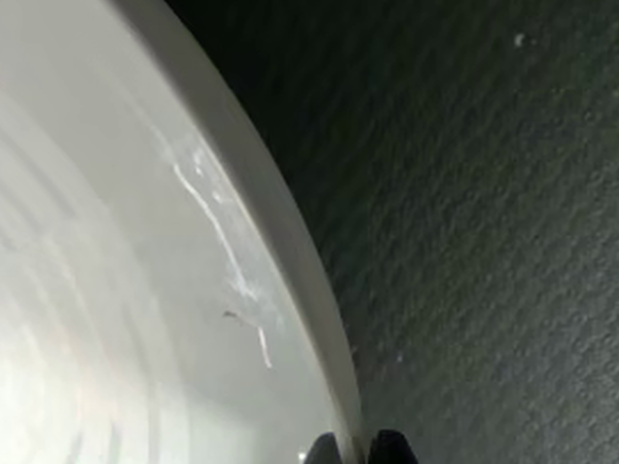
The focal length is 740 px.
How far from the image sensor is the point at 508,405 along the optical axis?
17.5cm

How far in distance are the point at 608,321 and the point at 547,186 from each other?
35 mm

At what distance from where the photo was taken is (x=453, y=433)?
0.587 ft

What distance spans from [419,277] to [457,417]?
0.037 m

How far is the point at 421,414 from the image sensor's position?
179 millimetres

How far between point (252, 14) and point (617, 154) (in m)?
0.083

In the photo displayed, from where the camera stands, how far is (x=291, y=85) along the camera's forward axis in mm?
160

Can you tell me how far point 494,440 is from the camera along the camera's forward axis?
178 millimetres

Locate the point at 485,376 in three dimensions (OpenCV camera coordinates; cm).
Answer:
(4.2, 3.4, 17.3)

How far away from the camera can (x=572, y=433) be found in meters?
0.175

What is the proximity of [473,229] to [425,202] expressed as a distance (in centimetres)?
1.2

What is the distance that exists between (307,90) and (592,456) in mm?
110

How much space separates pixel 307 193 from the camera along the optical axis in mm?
166

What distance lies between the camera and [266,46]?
158mm

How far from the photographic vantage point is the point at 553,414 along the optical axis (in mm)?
174

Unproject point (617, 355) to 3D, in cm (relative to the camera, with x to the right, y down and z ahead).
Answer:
(7.2, 2.9, 16.7)

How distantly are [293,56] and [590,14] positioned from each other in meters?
0.062

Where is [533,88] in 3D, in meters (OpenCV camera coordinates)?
(0.047, -0.030, 0.153)
